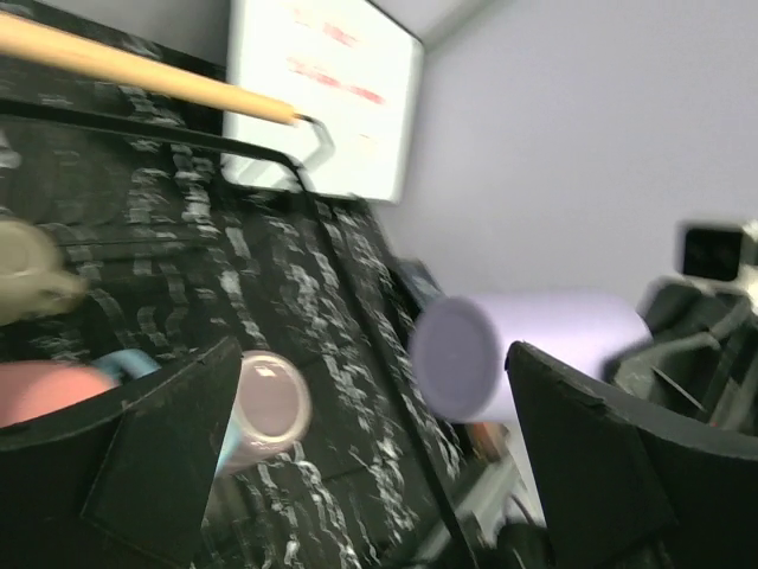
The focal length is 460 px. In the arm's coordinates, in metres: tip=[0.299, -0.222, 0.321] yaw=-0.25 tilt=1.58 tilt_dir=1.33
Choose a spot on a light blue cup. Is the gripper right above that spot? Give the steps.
Light blue cup: pixel (133, 364)
Spot straight below the gripper: (30, 522)
Gap right in the image: about -0.004 m
Gap up in the image: about 0.084 m
Image right, in the arm's axes = (cos(yaw), sin(yaw)) = (cos(-0.25), sin(-0.25)) = (0.969, -0.247)
Image up, in the arm's axes = (-sin(yaw), cos(yaw)) = (0.247, 0.969)
Move = gap right * image right + gap up * image up = -0.004 * (0.969, -0.247) + 0.084 * (0.247, 0.969) = (0.017, 0.082) m
New position = tip + move = (0.299, -0.222) + (0.017, 0.082) = (0.316, -0.140) m
Distance to move = sqrt(0.017^2 + 0.082^2) = 0.084 m
Lined up (within 0.02 m)? 0.084 >= 0.02, so no
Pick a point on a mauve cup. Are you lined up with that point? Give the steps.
Mauve cup: pixel (462, 338)
Spot straight below the gripper: (30, 522)
Gap right in the image: about 0.061 m
Gap up in the image: about 0.037 m
Image right, in the arm's axes = (cos(yaw), sin(yaw)) = (cos(-0.25), sin(-0.25)) = (0.969, -0.247)
Image up, in the arm's axes = (-sin(yaw), cos(yaw)) = (0.247, 0.969)
Move = gap right * image right + gap up * image up = 0.061 * (0.969, -0.247) + 0.037 * (0.247, 0.969) = (0.068, 0.021) m
New position = tip + move = (0.299, -0.222) + (0.068, 0.021) = (0.367, -0.201) m
Distance to move = sqrt(0.068^2 + 0.021^2) = 0.071 m
Lined up (within 0.02 m)? 0.071 >= 0.02, so no
